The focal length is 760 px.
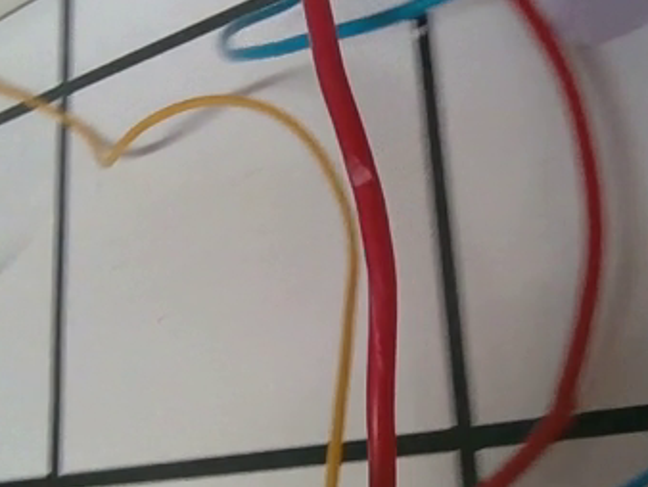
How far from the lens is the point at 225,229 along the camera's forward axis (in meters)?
0.16

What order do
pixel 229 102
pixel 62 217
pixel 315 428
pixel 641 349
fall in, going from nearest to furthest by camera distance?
pixel 641 349
pixel 315 428
pixel 229 102
pixel 62 217

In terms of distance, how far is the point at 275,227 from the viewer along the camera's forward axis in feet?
0.51

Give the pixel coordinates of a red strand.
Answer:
(365, 196)

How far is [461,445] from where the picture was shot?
12.3cm

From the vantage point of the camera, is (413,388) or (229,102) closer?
(413,388)

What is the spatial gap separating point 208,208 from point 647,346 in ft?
0.31

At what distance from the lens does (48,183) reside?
198 mm

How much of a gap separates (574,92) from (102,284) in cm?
11.2

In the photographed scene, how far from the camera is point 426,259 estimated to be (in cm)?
13.6

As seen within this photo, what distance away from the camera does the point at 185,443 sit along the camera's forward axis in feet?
0.50

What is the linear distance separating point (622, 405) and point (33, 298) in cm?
14.1

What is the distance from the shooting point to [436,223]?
13.7 cm

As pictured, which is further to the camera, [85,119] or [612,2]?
[85,119]

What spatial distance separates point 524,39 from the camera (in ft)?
0.45

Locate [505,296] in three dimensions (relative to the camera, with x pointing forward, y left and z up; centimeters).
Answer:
(12.6, -3.1, -0.9)

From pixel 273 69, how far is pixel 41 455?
0.10m

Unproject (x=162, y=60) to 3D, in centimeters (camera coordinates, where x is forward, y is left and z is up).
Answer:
(18.7, 3.8, 4.3)
